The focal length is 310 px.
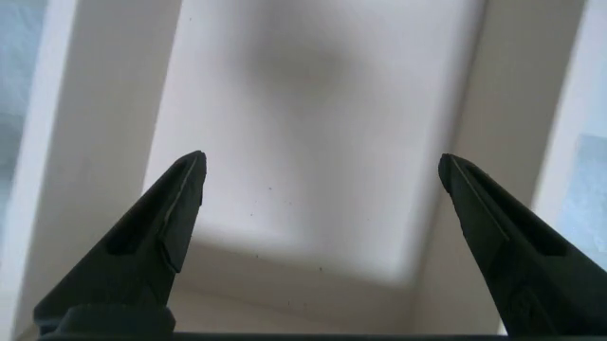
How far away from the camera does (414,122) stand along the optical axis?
31.5 cm

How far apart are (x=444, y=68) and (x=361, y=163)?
122 mm

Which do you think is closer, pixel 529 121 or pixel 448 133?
pixel 529 121

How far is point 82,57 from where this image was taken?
21.7 centimetres

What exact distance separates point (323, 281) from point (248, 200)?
0.124 meters

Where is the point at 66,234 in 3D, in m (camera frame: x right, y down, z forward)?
(-0.188, 0.052, 0.244)

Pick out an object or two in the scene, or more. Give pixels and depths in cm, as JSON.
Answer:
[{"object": "drawer floor", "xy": [314, 141], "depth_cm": 32.7}]

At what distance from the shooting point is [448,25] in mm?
295

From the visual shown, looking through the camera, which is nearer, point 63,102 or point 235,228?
point 63,102

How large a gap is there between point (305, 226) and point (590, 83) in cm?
25.6

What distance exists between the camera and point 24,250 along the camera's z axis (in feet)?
0.686

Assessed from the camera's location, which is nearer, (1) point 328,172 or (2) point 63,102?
(2) point 63,102

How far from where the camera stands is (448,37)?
0.976 feet

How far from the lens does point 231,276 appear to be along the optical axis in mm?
337

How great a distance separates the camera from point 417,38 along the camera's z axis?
29.9 centimetres

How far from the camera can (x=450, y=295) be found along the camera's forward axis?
0.264 metres

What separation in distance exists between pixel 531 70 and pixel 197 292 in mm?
362

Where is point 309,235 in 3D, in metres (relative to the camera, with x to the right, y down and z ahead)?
(0.007, 0.072, 0.341)
